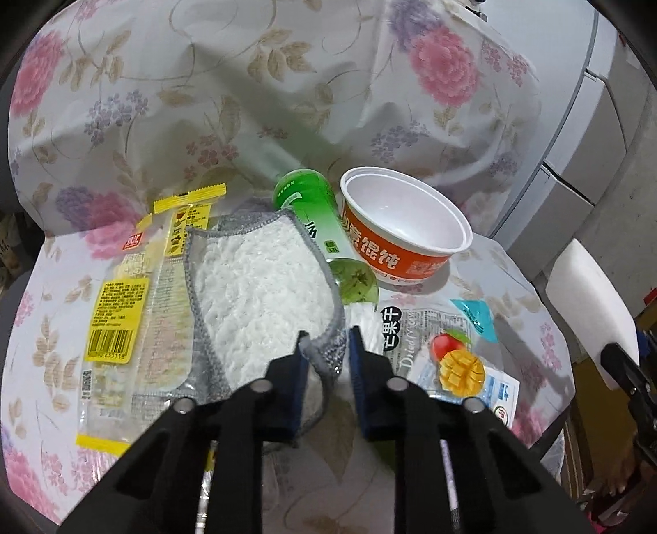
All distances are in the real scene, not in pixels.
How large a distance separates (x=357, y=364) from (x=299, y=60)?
24.4 centimetres

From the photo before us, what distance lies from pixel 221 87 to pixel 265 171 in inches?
4.20

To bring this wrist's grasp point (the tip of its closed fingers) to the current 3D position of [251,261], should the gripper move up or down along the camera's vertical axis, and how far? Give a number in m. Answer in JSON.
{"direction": "up", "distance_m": 0.045}

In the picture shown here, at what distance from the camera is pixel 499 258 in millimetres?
333

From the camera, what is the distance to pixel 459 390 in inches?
5.54

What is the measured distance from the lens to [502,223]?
1.583ft

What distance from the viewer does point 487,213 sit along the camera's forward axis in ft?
1.201

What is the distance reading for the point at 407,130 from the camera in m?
0.245

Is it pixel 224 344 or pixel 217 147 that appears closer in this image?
pixel 224 344

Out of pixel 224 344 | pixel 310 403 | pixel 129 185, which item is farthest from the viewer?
pixel 129 185

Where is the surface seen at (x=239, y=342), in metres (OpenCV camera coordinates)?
(-0.049, 0.036, 0.131)

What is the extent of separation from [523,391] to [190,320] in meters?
0.319

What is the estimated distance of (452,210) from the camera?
0.263 metres

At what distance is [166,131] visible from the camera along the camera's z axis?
16.7 centimetres

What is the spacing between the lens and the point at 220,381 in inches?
4.79

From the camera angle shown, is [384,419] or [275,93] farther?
[275,93]

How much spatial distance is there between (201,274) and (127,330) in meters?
0.064

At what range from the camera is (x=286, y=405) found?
74mm

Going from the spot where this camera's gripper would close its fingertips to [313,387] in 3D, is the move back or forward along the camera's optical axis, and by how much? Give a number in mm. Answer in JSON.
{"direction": "back", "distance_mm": 29}

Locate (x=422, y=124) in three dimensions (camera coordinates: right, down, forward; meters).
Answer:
(0.111, -0.179, 0.242)

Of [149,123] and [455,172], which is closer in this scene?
[149,123]

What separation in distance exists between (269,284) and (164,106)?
0.615 feet

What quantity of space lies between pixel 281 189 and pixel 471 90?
0.276m

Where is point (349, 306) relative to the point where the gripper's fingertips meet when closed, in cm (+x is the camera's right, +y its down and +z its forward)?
(1.2, -1.9, 0.6)

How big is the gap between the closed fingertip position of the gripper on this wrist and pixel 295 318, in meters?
0.024

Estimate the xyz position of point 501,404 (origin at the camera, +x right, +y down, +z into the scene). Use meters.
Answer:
(0.137, 0.101, 0.146)

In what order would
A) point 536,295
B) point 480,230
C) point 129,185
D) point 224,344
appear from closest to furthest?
1. point 224,344
2. point 129,185
3. point 536,295
4. point 480,230
